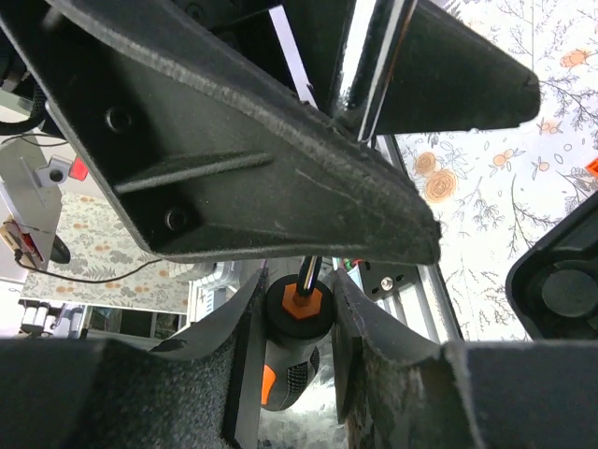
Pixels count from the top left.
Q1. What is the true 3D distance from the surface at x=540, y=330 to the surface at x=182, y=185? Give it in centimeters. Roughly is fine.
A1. Around 27 centimeters, point to point.

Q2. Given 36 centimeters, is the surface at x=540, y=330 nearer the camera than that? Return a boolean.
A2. True

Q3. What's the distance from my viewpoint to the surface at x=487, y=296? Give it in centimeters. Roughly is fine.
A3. 32 centimeters from the camera.

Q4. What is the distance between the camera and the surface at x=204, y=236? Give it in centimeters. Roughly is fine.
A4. I'd estimate 10 centimeters.

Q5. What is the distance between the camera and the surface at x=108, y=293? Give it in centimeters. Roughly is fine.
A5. I'd estimate 192 centimeters.

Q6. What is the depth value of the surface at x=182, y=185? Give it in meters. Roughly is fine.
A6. 0.10 meters or so.

